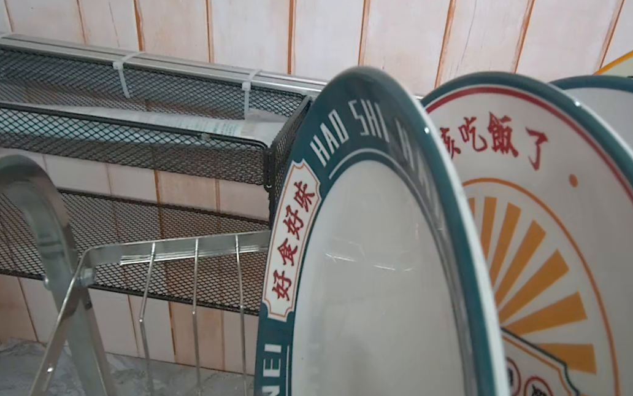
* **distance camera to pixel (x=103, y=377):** 28cm
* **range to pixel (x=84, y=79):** 39cm
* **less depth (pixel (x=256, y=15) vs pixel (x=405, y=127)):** Pixel (x=405, y=127)
